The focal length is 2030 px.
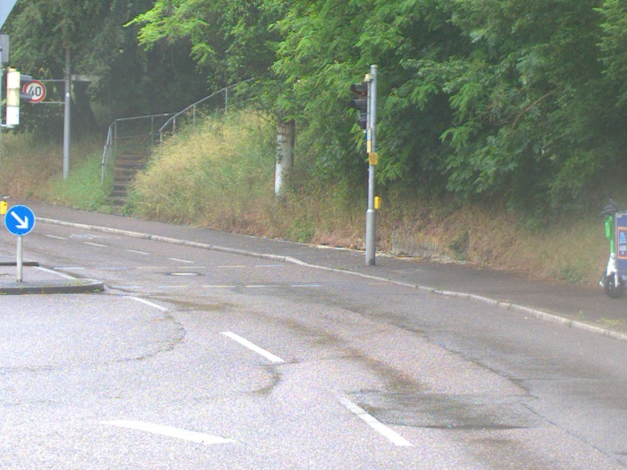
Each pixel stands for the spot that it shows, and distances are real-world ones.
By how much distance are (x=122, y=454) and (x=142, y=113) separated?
4473 centimetres

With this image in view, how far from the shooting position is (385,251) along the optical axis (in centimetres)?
3364

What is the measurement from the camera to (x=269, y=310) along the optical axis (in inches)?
987

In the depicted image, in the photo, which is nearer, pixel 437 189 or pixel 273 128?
pixel 437 189

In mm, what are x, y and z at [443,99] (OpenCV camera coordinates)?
(2178, -2248, 33901)

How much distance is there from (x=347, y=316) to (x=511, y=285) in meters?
5.39

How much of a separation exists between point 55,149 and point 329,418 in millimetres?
40493

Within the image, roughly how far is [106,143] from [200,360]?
36.2 m

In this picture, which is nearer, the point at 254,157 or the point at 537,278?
the point at 537,278

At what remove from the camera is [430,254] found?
35.6 m

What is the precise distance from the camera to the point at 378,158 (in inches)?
1518

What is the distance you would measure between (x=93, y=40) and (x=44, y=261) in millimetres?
19480

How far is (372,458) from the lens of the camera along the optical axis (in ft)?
40.5

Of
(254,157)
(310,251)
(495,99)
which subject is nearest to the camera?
(495,99)

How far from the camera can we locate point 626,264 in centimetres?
2871

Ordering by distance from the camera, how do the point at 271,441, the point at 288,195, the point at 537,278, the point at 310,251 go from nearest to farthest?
the point at 271,441 < the point at 537,278 < the point at 310,251 < the point at 288,195

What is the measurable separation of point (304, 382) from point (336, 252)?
19430 millimetres

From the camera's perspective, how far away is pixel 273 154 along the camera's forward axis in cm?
4446

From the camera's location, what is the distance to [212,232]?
41.2 m

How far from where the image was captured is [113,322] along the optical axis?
22734 millimetres

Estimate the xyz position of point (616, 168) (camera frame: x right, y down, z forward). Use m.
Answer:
(4.55, -1.00, 30.49)

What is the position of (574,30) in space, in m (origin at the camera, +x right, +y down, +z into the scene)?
(3.60, -2.81, 28.01)

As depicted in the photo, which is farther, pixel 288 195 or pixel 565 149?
pixel 288 195
